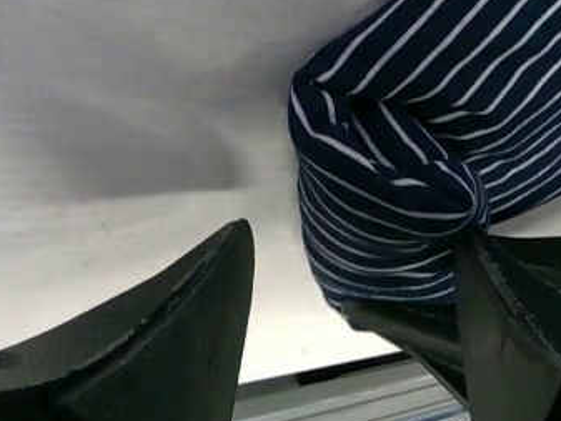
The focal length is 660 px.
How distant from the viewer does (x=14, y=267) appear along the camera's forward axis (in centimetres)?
16.3

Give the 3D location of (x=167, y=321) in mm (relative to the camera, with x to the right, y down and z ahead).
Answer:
(-15, 15, 94)

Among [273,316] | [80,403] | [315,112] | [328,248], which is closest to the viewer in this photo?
[80,403]

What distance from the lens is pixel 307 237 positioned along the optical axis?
0.18m

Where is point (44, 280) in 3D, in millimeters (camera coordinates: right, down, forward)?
(-57, 17, 171)

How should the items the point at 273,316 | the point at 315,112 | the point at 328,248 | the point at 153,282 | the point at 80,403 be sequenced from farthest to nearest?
1. the point at 273,316
2. the point at 328,248
3. the point at 315,112
4. the point at 153,282
5. the point at 80,403

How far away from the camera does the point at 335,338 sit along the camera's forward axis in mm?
254

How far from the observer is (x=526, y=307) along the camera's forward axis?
91 millimetres

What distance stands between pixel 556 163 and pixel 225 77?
10.5cm

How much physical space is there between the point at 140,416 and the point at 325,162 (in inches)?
2.80

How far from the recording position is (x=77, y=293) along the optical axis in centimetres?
17.9

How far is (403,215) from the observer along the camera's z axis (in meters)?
0.14

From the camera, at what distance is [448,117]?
0.496 ft

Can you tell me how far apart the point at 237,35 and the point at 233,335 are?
5.9 cm

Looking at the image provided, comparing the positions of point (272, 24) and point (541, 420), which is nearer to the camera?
point (541, 420)

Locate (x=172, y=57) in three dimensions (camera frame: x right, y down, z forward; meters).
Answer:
(-0.020, -0.029, 0.128)

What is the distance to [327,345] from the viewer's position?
256 mm

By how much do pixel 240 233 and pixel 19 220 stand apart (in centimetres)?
4.9

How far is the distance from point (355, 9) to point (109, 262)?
0.292 ft

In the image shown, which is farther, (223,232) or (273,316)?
(273,316)

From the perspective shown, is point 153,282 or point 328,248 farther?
point 328,248

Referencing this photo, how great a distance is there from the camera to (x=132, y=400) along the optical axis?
8.3 cm

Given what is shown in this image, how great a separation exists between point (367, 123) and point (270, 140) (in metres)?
0.03
